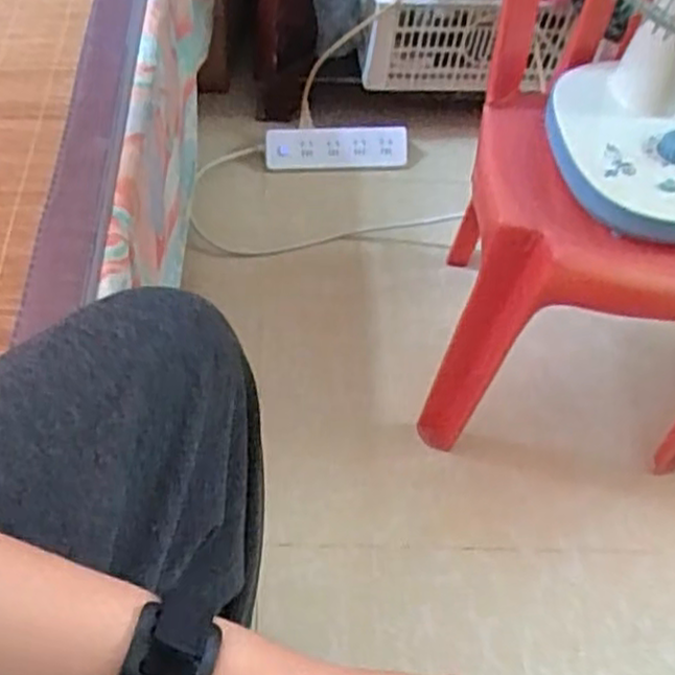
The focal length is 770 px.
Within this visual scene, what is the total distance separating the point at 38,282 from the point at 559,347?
715 millimetres

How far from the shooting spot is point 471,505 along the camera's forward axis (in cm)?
90.1

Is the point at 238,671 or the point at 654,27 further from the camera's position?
the point at 654,27

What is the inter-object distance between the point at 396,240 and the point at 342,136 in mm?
204

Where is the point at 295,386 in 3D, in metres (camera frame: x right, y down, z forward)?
(-0.056, 0.064, 0.996)

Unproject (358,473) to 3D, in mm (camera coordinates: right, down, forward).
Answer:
(25, 165, 923)

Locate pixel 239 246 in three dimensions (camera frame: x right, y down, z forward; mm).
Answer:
(-141, -130, 1094)

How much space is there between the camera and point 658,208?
723 mm

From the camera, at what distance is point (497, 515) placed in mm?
896

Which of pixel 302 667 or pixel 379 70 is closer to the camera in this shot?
pixel 302 667

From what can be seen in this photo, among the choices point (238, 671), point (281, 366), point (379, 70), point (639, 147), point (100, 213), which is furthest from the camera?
point (379, 70)

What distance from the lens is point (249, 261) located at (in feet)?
3.569

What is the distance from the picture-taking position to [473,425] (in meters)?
0.962

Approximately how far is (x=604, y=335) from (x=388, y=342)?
0.295m

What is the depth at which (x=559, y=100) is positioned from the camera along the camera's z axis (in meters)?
0.825

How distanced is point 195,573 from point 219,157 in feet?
2.857

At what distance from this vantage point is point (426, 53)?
47.12 inches

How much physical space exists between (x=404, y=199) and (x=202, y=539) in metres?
0.842

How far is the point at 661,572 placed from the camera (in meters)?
0.886

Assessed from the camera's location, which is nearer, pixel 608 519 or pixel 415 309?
pixel 608 519

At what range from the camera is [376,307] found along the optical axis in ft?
3.535

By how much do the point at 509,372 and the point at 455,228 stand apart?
23.5 centimetres

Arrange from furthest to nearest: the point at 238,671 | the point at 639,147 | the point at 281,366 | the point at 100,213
the point at 281,366
the point at 639,147
the point at 100,213
the point at 238,671
